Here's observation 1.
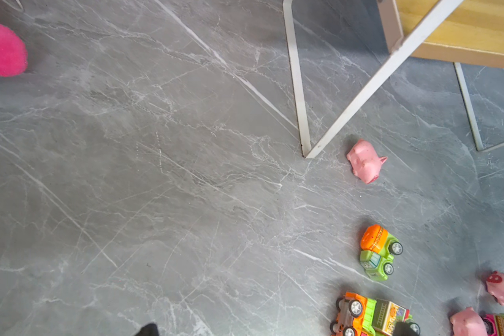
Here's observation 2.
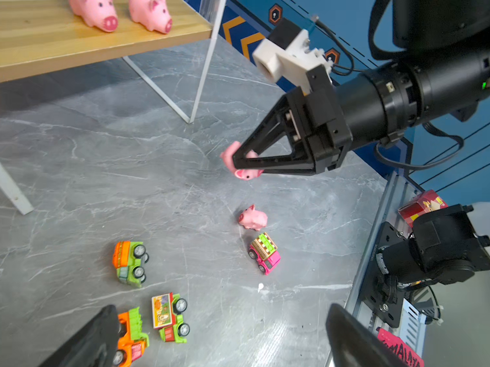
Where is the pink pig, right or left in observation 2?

left

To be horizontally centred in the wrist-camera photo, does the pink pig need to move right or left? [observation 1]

left

